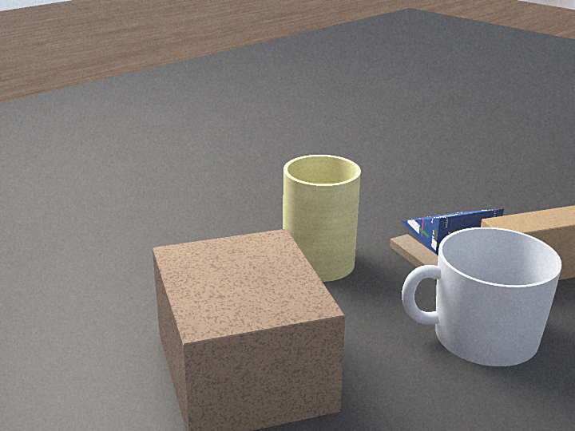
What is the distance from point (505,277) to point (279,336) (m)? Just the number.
0.244
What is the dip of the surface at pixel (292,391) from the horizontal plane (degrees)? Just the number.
90
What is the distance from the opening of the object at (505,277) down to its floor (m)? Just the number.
0.069
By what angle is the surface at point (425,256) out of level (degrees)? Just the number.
0
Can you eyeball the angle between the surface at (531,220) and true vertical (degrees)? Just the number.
90
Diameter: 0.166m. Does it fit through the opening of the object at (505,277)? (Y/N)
N
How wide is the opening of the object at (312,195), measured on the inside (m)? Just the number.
0.063
